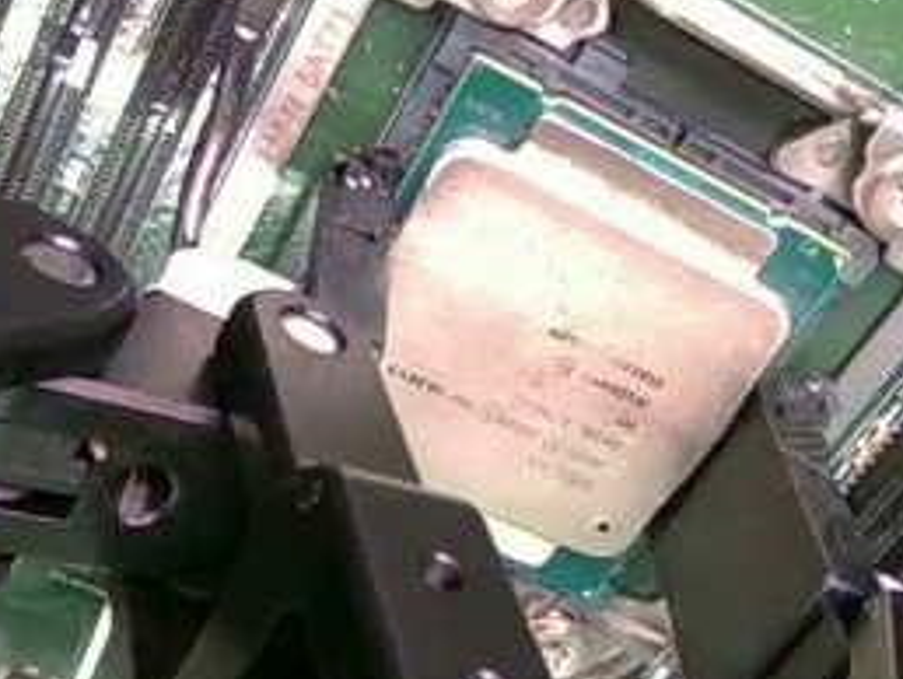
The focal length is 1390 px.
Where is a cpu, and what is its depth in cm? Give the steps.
Location: (582, 327)
Edges: (397, 235), (733, 416)
Size in the image = sqrt((733 - 397)^2 + (416 - 235)^2) = 382 px
Actual size ≈ 4.1 cm
Distance from the camera = focal length * actual size / size in the image = 1390 * 4.1 / 382 = 14.9 cm
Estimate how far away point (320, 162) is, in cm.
14.3
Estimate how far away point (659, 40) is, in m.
0.136
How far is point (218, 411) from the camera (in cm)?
11.0
